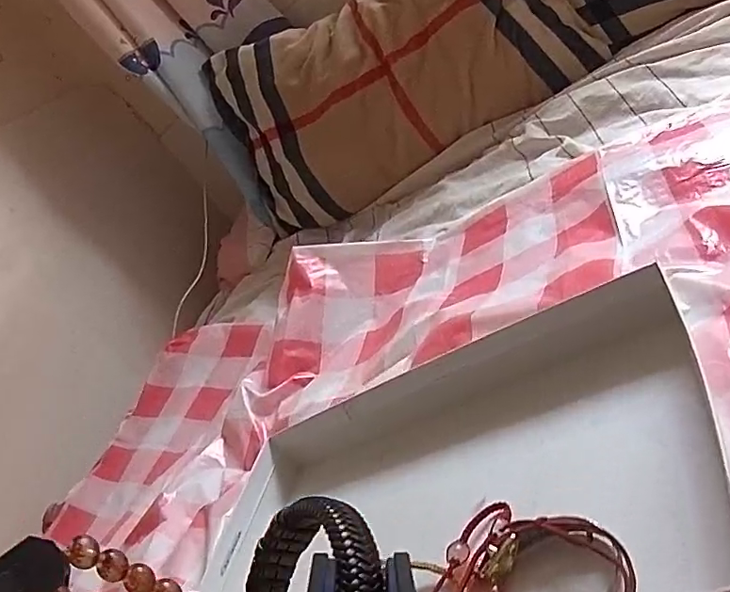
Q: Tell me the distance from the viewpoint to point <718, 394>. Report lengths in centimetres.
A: 21
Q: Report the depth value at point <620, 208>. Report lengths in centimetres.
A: 43
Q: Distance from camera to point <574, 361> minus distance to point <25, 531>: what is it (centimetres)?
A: -43
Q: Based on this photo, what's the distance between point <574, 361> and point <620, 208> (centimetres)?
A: 19
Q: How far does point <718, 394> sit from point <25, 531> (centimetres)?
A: 90
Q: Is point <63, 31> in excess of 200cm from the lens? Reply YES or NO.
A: NO
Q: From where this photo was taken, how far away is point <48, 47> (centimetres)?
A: 120
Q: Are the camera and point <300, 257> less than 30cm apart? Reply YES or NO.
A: NO
